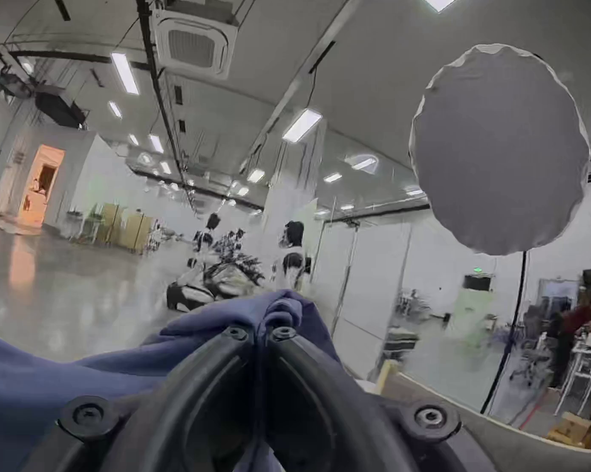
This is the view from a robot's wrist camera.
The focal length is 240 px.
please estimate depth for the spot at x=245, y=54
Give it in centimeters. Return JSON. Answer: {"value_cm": 407.5}
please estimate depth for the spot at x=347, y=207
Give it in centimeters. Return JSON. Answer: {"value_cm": 843.7}
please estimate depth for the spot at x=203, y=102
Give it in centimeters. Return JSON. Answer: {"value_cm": 593.2}
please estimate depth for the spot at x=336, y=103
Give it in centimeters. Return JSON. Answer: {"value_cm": 528.2}
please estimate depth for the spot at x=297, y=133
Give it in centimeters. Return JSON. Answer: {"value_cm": 410.5}
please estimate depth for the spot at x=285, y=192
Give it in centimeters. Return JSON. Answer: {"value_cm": 589.2}
